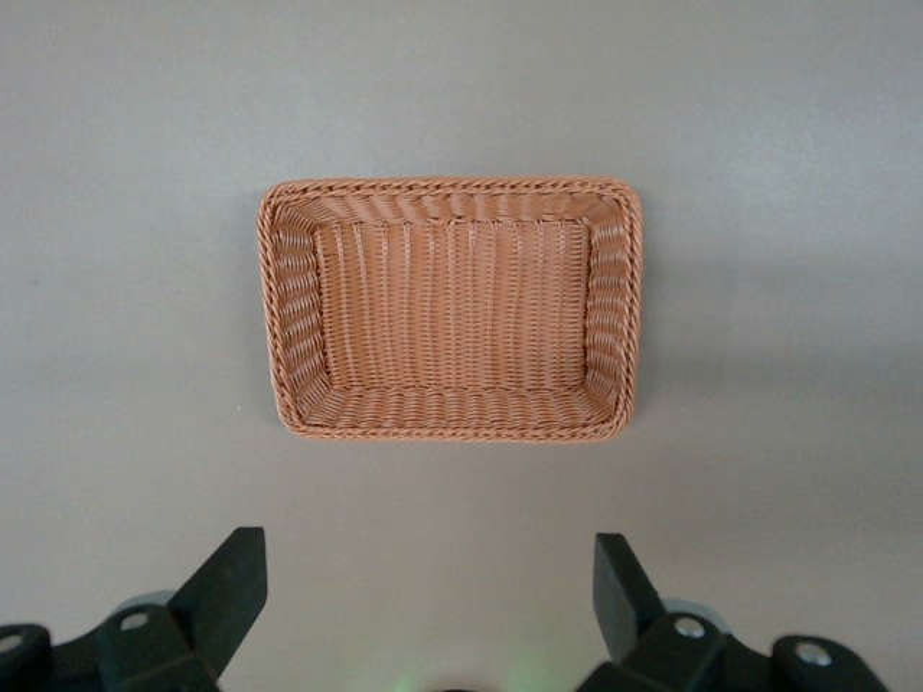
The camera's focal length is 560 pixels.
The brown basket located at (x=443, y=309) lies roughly 42.5 centimeters from the fingertips.
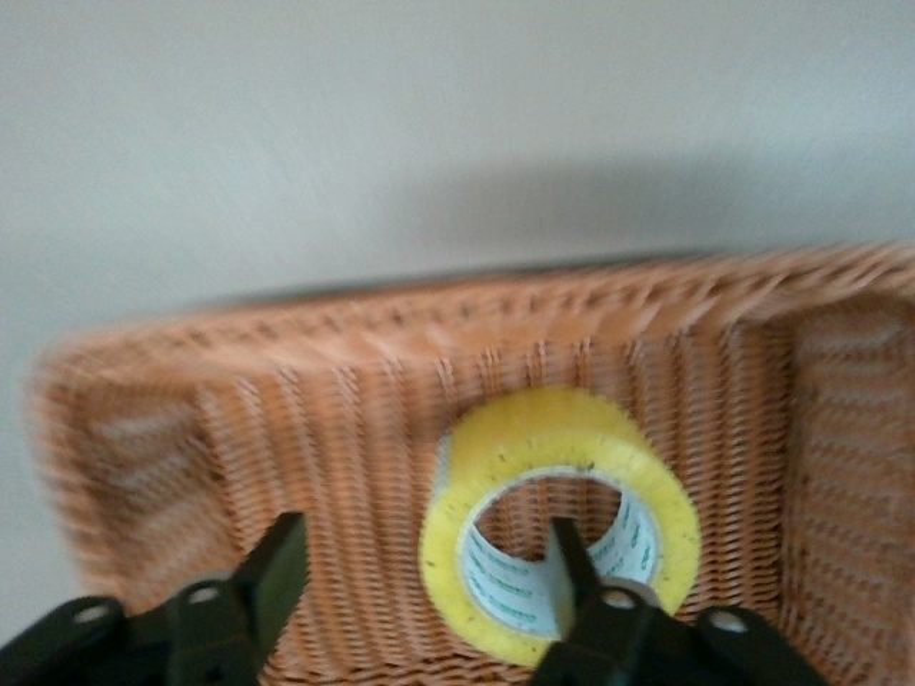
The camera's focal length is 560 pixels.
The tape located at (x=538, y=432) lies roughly 7.1 centimeters from the fingertips.
